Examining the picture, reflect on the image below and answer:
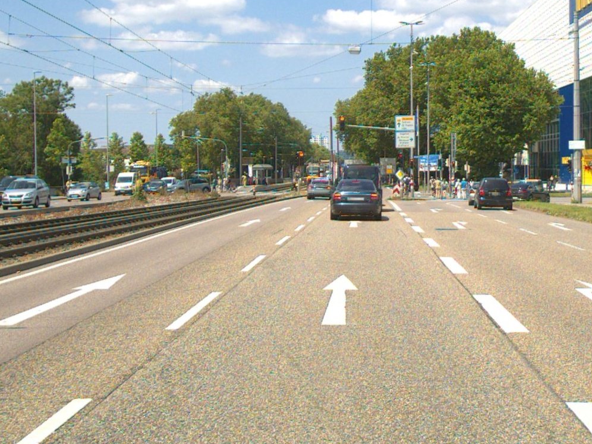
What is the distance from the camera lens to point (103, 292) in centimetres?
1309

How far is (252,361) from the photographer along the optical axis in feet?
26.4

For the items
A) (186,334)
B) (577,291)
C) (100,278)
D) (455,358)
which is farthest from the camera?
(100,278)

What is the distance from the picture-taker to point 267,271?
50.8 feet

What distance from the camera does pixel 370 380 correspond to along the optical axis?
7265 millimetres

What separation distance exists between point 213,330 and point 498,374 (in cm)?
335

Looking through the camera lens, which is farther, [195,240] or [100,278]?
[195,240]

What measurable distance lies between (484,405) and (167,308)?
218 inches

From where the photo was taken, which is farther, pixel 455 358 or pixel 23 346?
pixel 23 346

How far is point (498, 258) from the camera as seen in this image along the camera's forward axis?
1803cm

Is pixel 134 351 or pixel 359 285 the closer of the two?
pixel 134 351

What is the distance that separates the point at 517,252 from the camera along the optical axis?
19375 millimetres

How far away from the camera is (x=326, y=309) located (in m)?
11.0

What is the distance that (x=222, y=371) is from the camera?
773 cm

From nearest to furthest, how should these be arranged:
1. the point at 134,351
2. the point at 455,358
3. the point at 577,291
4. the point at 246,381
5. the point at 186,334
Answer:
1. the point at 246,381
2. the point at 455,358
3. the point at 134,351
4. the point at 186,334
5. the point at 577,291

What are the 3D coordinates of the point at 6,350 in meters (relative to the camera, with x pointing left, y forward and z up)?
(2.51, 8.67, -1.07)

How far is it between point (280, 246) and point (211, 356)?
1261cm

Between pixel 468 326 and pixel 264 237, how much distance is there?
1471cm

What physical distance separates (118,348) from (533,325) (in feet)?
13.6

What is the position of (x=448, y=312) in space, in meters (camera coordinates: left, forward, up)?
(-1.70, 10.65, -0.97)

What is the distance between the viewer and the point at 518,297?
12.0 meters

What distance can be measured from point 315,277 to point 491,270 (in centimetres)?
306

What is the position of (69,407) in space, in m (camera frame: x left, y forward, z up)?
(1.49, 6.56, -1.17)
